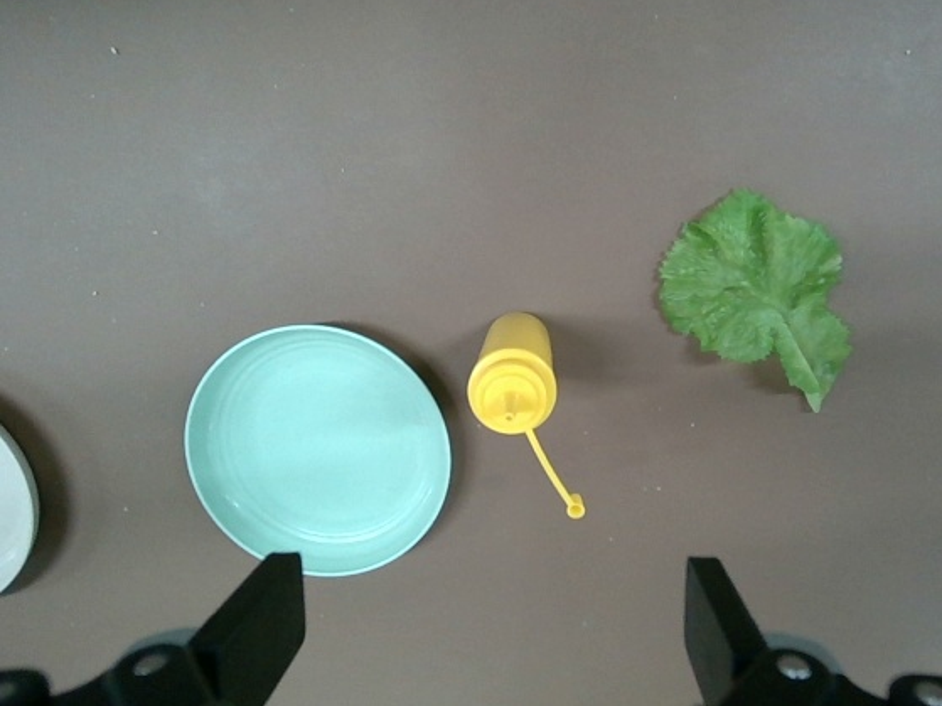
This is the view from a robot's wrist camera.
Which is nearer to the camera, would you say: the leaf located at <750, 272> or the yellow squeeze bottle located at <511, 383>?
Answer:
yellow squeeze bottle
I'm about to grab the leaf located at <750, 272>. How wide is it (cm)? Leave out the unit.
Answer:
14.0
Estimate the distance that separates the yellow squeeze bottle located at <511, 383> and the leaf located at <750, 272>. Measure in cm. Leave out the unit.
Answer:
21.6
